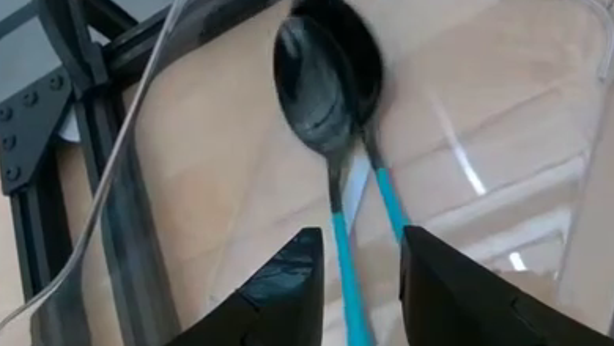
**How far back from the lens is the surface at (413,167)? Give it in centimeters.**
23.4 cm

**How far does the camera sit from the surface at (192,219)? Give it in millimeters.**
271 mm

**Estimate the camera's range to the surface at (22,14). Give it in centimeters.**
168.8 cm

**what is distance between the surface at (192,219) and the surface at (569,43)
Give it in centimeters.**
20.0 cm

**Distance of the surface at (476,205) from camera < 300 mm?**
Yes

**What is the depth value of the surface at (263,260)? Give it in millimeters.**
251 mm

